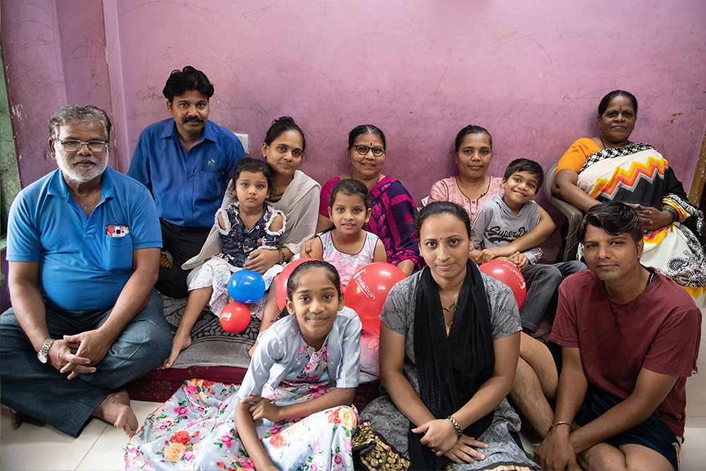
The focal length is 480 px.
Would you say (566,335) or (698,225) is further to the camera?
(698,225)

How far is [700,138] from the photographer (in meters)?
3.56

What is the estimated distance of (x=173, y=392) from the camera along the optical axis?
2424 mm

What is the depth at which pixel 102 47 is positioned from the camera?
3348mm

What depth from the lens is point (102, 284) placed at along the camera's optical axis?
235 cm

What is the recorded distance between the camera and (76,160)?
2.16 meters

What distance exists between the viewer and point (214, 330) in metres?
2.67

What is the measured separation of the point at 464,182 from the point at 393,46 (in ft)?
3.58

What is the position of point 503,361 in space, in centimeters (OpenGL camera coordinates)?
(59, -50, -188)

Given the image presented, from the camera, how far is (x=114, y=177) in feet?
7.77

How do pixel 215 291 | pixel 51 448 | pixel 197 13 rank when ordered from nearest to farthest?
pixel 51 448 < pixel 215 291 < pixel 197 13

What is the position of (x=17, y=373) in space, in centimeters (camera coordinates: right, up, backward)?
(-150, -62, -213)

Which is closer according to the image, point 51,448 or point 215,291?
point 51,448

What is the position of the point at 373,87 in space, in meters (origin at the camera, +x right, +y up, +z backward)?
(0.15, 1.08, -3.47)

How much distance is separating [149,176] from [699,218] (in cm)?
367

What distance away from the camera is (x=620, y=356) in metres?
1.99

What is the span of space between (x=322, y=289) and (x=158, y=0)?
2689 mm

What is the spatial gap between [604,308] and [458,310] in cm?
66

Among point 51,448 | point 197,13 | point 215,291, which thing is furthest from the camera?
point 197,13

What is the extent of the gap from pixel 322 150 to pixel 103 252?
179cm

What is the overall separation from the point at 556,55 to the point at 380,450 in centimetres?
297

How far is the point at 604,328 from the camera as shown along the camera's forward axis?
2021 millimetres

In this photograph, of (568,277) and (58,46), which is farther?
(58,46)
